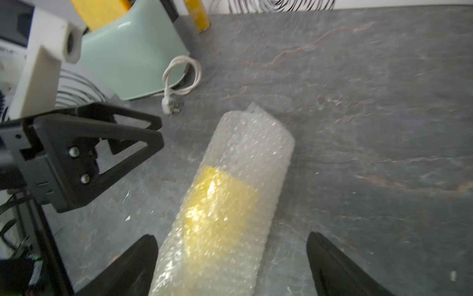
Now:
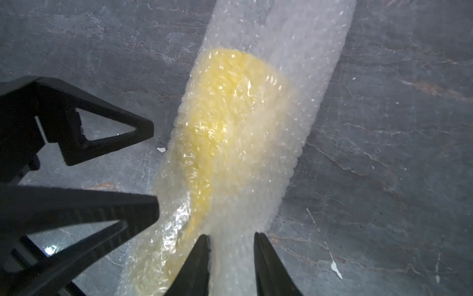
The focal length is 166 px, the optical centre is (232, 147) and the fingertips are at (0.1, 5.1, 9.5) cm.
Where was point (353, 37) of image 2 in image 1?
[313, 144]
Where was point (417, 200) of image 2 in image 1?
[390, 287]
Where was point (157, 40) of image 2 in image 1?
[186, 147]
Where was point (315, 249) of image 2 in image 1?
out of view
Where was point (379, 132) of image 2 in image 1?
[343, 217]
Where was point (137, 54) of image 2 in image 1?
[173, 157]
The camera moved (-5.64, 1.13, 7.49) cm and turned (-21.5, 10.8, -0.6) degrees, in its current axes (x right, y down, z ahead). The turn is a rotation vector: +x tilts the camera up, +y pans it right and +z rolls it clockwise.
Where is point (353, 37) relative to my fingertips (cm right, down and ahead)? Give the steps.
Same point in image 1: (313, 144)
Lens distortion: small
Without the rotation = (313, 144) rotated by (21.5, -10.8, 0.6) degrees = (282, 81)
Parallax in x = 282 - 353 = -71 px
Pixels from centre = 282 - 232 = 50 px
Depth = (focal length * move right - pixels from centre * move ahead) / parallax = (166 * (-5.64) - 50 * 7.49) / (-71) = (-936.24 - 374.5) / (-71) = -1310.74 / (-71) = 18.5 cm
Right of the camera: about 13.6 cm
Down from the camera: about -11.5 cm
From the fingertips = (right, down, depth) - fingertips = (13.6, -11.5, 18.5) - (0.1, 5.1, 9.5) = (13.5, -16.6, 9.0) cm
Between the fingers? no
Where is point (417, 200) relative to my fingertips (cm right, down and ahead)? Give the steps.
Same point in image 1: (390, 287)
Lens distortion: small
Without the rotation = (390, 287) rotated by (21.5, -10.8, 0.6) degrees = (317, 194)
Parallax in x = 317 - 417 = -100 px
Pixels from centre = 317 - 232 = 85 px
Depth = (focal length * move right - pixels from centre * move ahead) / parallax = (166 * (-5.64) - 85 * 7.49) / (-100) = (-936.24 - 636.65) / (-100) = -1572.89 / (-100) = 15.7 cm
Right of the camera: about 17.6 cm
Down from the camera: about 4.7 cm
From the fingertips = (right, down, depth) - fingertips = (17.6, 4.7, 15.7) - (0.1, 5.1, 9.5) = (17.5, -0.4, 6.2) cm
Between the fingers? no
